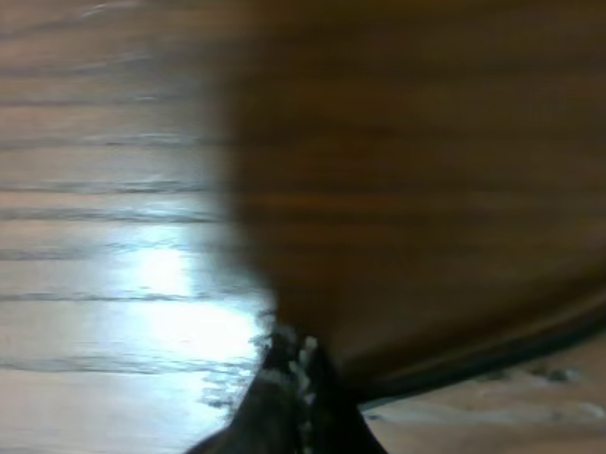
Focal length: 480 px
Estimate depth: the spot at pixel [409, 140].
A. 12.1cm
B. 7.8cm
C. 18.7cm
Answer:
B
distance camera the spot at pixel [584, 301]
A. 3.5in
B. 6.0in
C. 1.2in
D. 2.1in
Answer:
A
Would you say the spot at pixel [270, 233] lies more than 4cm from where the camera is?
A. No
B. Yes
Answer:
B
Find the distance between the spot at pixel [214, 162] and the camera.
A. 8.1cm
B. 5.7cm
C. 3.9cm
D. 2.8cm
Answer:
A
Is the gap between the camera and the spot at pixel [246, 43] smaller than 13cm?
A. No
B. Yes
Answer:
B
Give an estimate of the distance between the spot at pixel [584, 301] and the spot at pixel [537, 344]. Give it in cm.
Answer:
1.2cm
